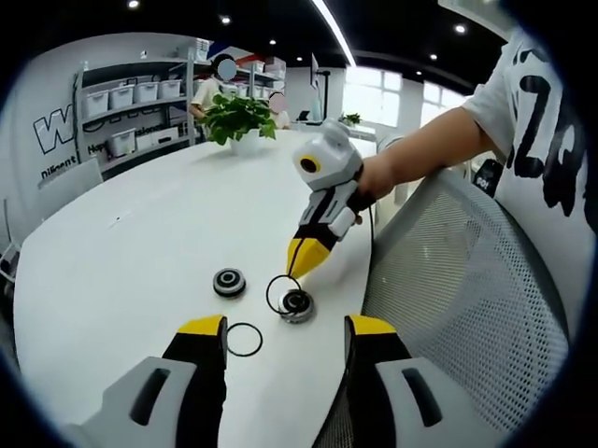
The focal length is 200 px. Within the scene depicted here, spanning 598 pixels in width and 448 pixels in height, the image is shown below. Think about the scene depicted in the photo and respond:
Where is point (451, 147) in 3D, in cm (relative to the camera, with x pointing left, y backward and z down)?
(-23.8, -21.0, -12.1)

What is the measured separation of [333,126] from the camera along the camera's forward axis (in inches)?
8.18

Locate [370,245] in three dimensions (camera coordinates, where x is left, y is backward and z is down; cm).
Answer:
(-13.9, -34.3, 3.4)

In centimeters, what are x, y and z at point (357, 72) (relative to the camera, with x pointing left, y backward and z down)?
(-169.7, -392.8, -420.7)

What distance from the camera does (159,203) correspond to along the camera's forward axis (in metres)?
0.448

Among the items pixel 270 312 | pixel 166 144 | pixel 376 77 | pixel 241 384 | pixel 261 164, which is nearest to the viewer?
pixel 241 384

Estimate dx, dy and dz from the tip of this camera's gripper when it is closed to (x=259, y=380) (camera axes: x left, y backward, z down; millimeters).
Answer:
(39, -35, 93)

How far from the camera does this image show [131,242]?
0.998ft

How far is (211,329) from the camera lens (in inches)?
3.39

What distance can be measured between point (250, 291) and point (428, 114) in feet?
19.308

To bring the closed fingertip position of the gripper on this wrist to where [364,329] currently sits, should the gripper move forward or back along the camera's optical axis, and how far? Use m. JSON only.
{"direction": "back", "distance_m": 0.027}

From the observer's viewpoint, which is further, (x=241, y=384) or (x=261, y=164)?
(x=261, y=164)

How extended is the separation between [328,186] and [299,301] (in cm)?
14.7

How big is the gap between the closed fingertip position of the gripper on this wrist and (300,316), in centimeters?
9.8

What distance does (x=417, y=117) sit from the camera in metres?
3.925

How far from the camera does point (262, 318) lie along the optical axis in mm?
215

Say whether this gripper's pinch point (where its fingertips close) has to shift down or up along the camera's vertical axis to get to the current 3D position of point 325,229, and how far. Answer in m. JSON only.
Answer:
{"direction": "up", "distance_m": 0.057}

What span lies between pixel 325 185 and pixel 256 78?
4437 millimetres

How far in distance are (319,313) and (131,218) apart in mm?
487

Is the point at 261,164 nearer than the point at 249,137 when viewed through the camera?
Yes

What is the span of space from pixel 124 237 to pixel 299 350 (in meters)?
0.414

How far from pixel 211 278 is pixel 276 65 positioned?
476.2 centimetres

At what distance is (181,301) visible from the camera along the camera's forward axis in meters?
0.220

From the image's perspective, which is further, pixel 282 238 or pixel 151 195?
pixel 151 195

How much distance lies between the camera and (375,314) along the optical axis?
0.805 feet

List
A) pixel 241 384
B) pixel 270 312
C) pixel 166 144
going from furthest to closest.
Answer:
pixel 166 144
pixel 270 312
pixel 241 384

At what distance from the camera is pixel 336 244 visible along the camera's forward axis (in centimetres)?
34.2
